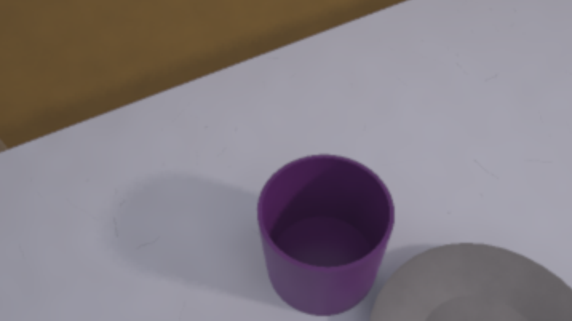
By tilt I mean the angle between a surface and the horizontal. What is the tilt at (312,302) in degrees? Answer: 89
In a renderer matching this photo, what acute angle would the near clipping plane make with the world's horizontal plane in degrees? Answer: 38
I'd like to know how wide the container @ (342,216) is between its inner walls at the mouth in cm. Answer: 8
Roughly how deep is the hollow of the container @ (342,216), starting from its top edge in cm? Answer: 7
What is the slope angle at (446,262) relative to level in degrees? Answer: 22
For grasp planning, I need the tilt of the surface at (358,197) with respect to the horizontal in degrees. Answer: 89
